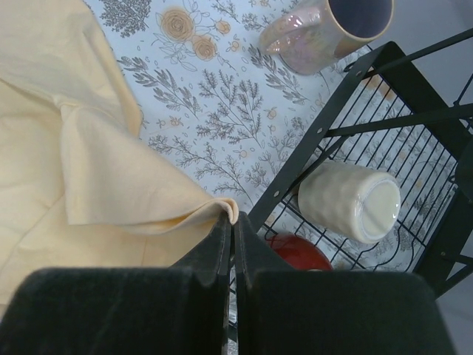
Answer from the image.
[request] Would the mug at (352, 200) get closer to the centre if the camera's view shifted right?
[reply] yes
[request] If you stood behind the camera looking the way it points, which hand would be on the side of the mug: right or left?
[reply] right
